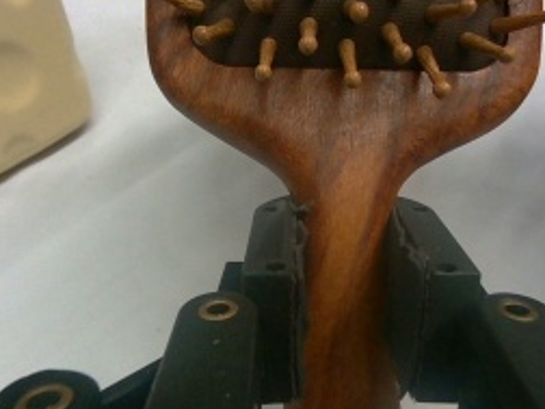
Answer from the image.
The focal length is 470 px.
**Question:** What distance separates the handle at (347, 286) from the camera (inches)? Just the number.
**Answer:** 3.3

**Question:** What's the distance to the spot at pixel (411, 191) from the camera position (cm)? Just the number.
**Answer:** 21.9

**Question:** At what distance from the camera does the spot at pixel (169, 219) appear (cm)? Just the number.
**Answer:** 20.8

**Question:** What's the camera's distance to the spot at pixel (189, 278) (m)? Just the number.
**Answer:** 0.187

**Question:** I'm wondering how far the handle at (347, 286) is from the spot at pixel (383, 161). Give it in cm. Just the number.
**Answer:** 2.3

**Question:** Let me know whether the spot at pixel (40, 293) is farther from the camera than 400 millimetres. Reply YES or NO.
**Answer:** NO

